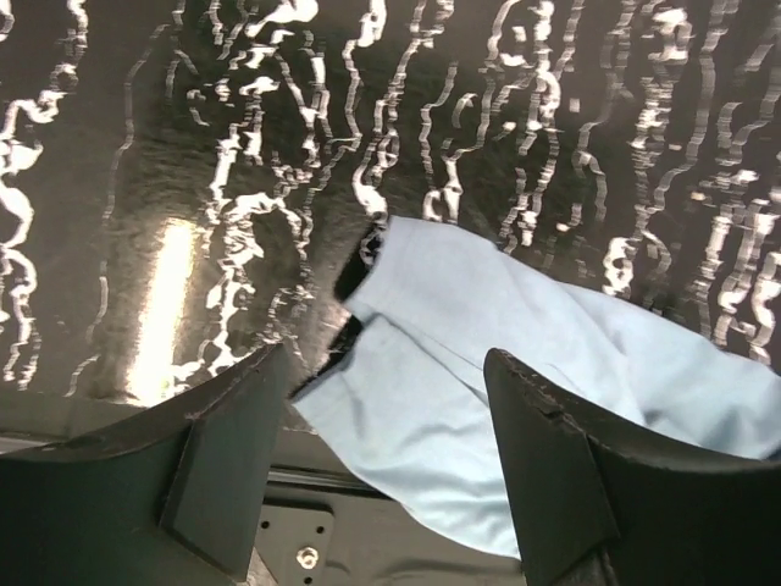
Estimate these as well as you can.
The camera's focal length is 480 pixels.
What lateral offset separates the cloth at pixel (x=399, y=409) from the gripper's fingertips? Use a full sentence.
In the left-right direction, the cloth at pixel (x=399, y=409) is displaced from the claw by 7 mm right.
